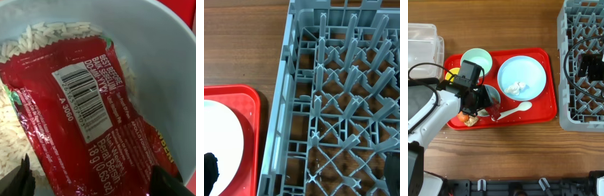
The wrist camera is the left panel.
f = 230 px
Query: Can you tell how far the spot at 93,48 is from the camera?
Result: About 10.5 cm from the camera.
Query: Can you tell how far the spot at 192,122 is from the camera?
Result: About 10.8 cm from the camera.
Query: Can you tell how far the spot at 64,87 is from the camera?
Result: About 9.5 cm from the camera.
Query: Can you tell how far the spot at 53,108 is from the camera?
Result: About 9.3 cm from the camera.
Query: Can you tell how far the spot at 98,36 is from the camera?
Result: About 11.0 cm from the camera.
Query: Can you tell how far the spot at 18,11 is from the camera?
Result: About 7.8 cm from the camera.
